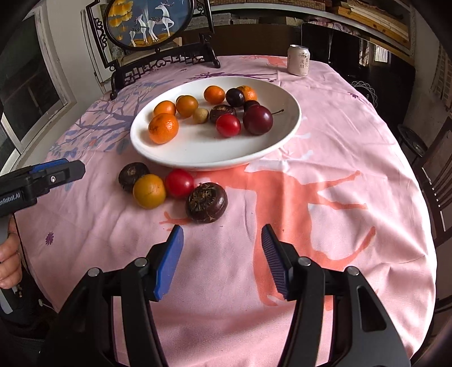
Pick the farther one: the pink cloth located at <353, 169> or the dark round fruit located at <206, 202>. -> the pink cloth
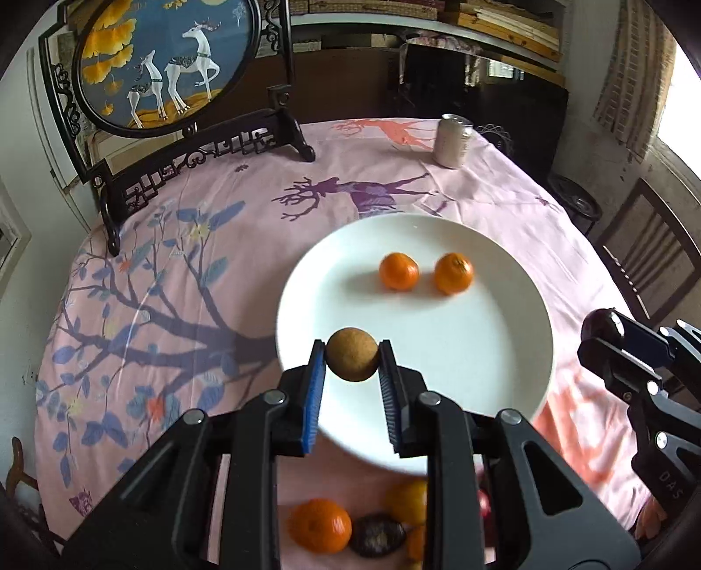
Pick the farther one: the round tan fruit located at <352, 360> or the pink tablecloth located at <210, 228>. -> the pink tablecloth
